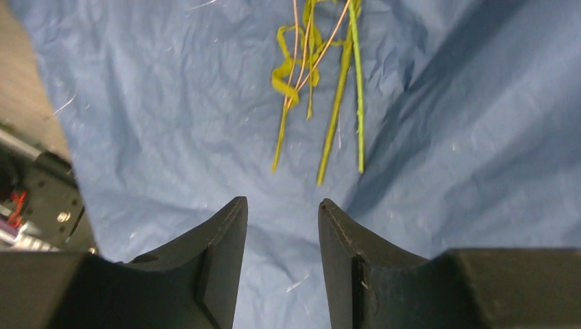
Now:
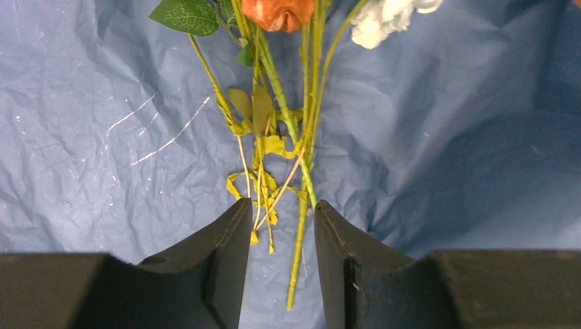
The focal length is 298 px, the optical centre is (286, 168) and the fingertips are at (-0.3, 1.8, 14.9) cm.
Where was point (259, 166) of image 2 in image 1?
[309, 16]
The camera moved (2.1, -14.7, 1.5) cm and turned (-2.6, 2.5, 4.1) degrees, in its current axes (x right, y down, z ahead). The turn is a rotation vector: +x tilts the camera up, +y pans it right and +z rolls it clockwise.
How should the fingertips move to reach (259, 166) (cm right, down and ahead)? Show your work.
Same point in image 1: (309, 16)
Lens distortion: small
Without the rotation = (309, 16) rotated by (2.6, -2.5, -4.1) degrees = (285, -2)
Disparity in y = -2 − 166 = -168 px
Pixels from centre = -2 − 168 = -170 px
Depth = (focal length × move down − pixels from centre × move ahead) / disparity = (298 × (-14.7) − (-170) × 1.5) / (-168) = (-4380.6 − (-255)) / (-168) = -4125.6 / (-168) = 24.6 cm
Right of the camera = (x − centre x) × depth / focal length = (259 − 286) × 24.6 / 298 = -2.2 cm
Down from the camera = (y − centre y) × depth / focal length = (166 − 168) × 24.6 / 298 = -0.2 cm
From the fingertips = (right, down, depth) − fingertips = (-2.2, -0.2, 24.6) − (-0.3, 1.8, 14.9) = (-1.9, -2.0, 9.7) cm
Between the fingers? no
